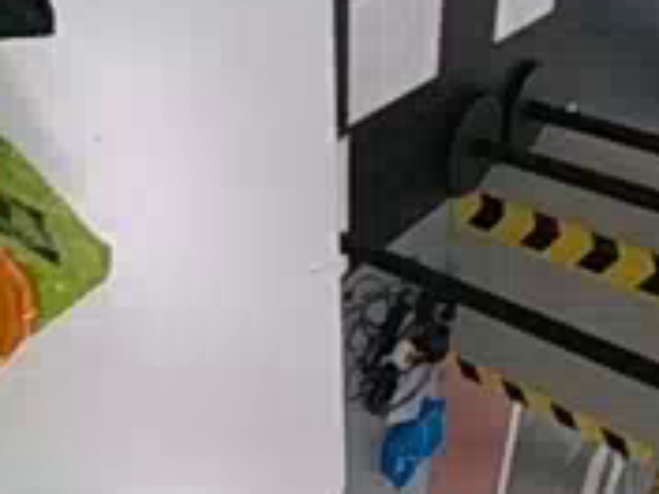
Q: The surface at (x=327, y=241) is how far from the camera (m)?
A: 0.634 m
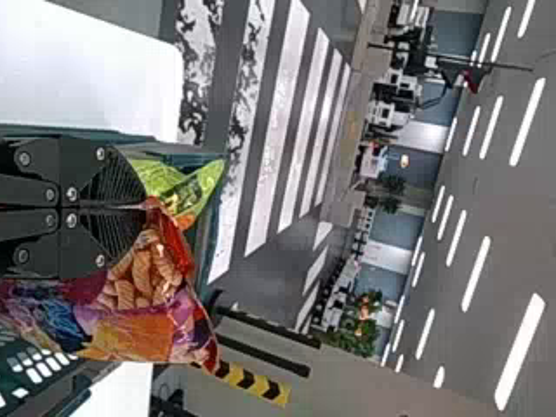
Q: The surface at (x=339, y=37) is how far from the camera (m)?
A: 4.754 m
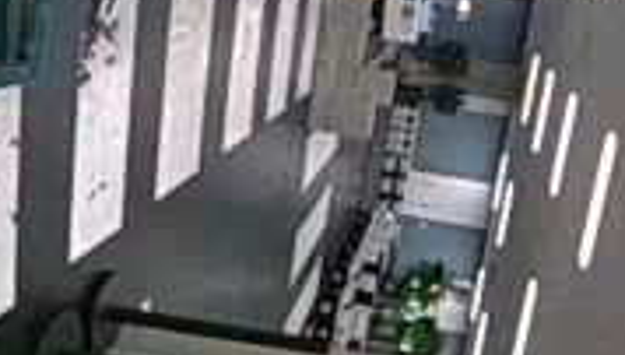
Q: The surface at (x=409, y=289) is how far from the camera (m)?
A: 10.955 m
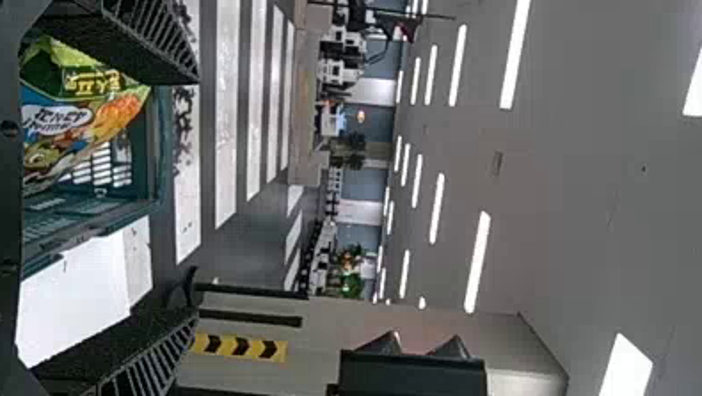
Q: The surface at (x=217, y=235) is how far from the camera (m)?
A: 3.376 m
